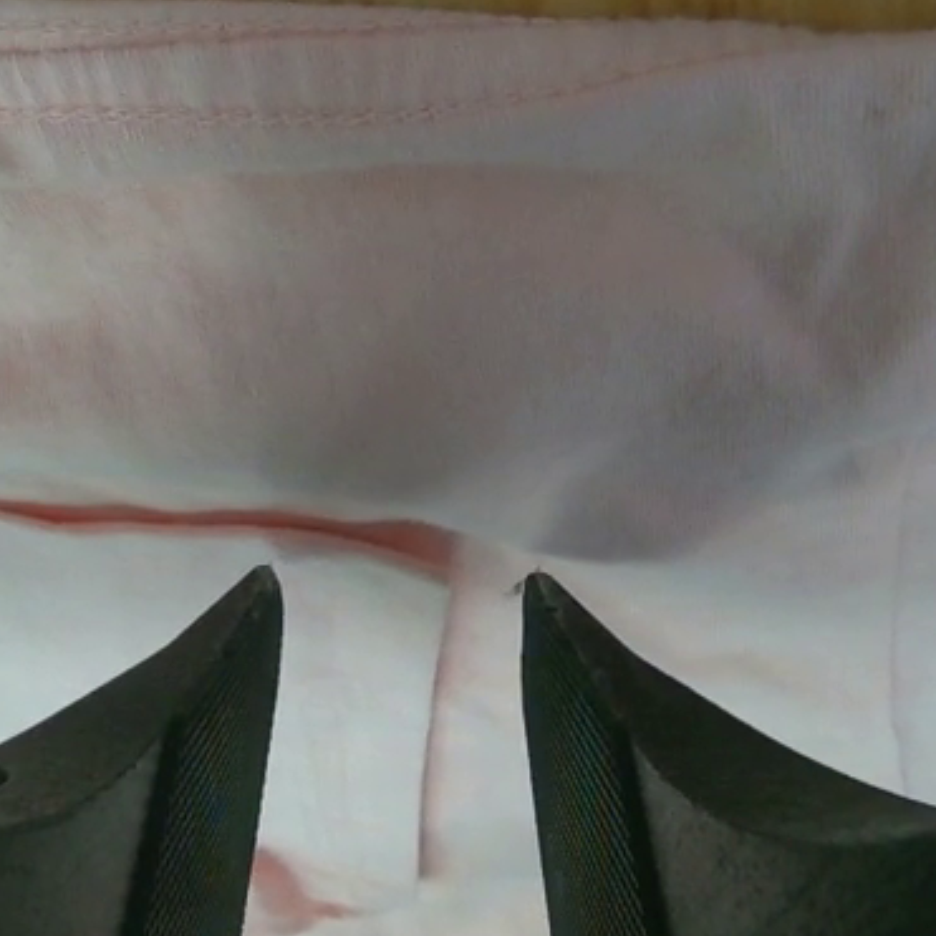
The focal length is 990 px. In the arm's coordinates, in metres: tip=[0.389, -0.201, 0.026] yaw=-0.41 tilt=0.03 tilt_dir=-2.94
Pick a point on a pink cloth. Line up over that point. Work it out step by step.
Pink cloth: pixel (11, 321)
Going straight down, the gripper lands at: (400, 538)
Gap right in the picture ~ -0.050 m
Gap up in the picture ~ 0.043 m
Picture right, in the arm's axes = (cos(yaw), sin(yaw)) = (cos(-0.41), sin(-0.41)) = (0.917, -0.399)
Picture up, in the arm's axes = (-sin(yaw), cos(yaw)) = (0.399, 0.917)
Move = gap right * picture right + gap up * picture up = -0.050 * (0.917, -0.399) + 0.043 * (0.399, 0.917) = (-0.029, 0.059) m
Target = tip + move = (0.389, -0.201) + (-0.029, 0.059) = (0.360, -0.142) m
Distance to move = sqrt((-0.029)**2 + 0.059**2) = 0.066 m
Lined up to begin with (within 0.02 m)? 0.066 >= 0.02, so no
